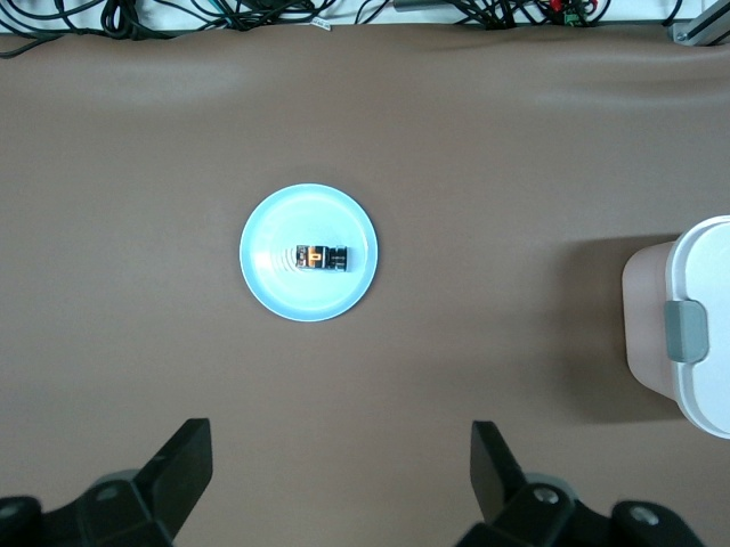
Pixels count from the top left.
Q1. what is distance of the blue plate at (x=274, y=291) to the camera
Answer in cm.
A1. 60.6

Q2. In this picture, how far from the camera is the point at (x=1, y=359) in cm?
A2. 60.8

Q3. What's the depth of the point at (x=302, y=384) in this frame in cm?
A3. 61.1

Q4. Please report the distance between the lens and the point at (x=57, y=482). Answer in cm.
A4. 60.9

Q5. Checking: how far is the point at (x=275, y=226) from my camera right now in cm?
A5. 60.8

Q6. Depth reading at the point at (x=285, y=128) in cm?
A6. 61.3

